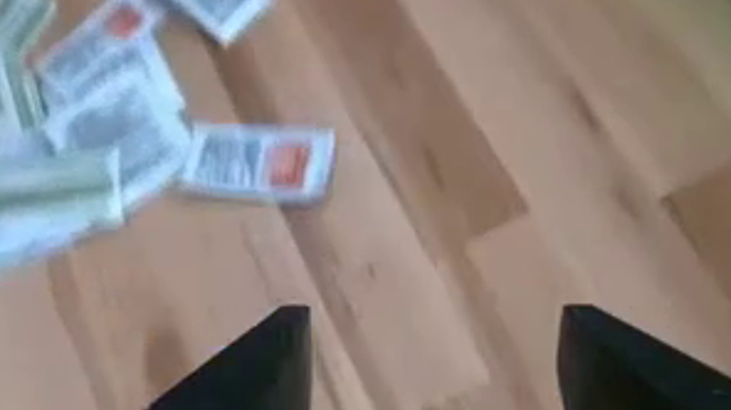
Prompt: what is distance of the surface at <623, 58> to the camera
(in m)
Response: 0.329m

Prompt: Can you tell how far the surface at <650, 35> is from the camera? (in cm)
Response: 33.0cm

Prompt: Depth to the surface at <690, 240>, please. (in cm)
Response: 29.6cm

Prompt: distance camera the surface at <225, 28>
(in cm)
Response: 36.1cm

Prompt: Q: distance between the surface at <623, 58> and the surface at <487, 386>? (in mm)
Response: 147mm

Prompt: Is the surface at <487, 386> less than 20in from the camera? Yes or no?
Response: yes

